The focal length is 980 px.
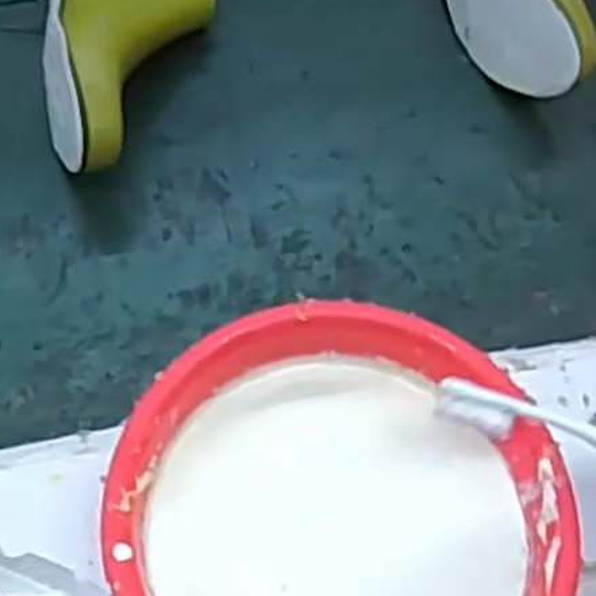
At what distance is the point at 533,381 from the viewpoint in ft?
1.731

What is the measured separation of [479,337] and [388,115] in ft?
0.573

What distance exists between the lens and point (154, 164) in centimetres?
63.4

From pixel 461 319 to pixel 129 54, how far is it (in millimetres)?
267

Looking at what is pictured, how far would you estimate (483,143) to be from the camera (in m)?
0.664

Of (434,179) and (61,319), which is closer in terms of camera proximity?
(61,319)

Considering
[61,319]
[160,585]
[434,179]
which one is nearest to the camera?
[160,585]

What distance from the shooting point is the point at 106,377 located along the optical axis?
1.797 feet

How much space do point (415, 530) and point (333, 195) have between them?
0.255m

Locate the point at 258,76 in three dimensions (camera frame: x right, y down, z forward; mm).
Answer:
(-27, -155, 677)

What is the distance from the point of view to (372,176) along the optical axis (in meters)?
0.638

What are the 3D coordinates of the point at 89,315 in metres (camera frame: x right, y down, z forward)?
(-0.121, 0.010, 0.571)

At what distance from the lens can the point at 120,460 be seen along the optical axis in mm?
412

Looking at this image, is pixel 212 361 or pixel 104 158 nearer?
pixel 212 361

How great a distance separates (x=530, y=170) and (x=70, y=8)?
31.9cm

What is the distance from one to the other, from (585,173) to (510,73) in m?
0.086

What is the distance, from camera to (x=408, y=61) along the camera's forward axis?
0.690 m

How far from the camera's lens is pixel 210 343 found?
0.441 metres

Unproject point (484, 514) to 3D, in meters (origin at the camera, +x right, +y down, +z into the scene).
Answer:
(0.083, 0.096, 0.439)

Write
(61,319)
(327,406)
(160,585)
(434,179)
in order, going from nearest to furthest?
(160,585), (327,406), (61,319), (434,179)

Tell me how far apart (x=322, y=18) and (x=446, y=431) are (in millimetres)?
369

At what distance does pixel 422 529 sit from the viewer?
1.443 ft
